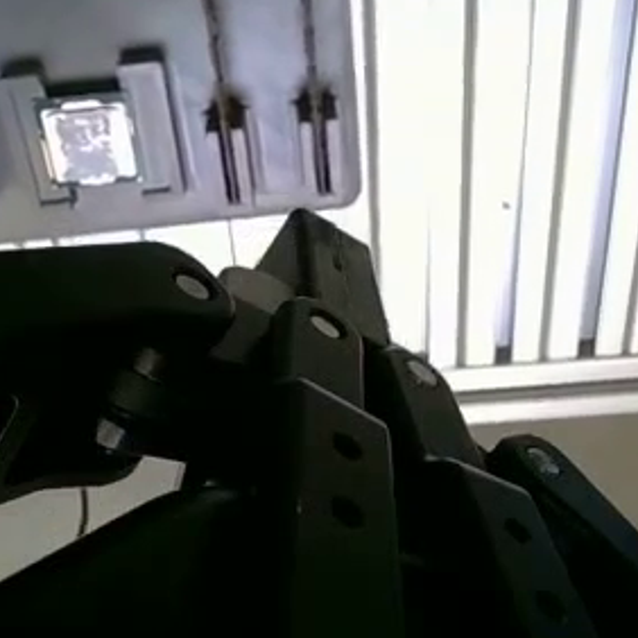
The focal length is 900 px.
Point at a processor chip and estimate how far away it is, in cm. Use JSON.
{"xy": [89, 148], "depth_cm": 34.9}
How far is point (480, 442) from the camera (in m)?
0.456
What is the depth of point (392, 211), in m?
0.386
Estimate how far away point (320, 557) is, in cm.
7.4
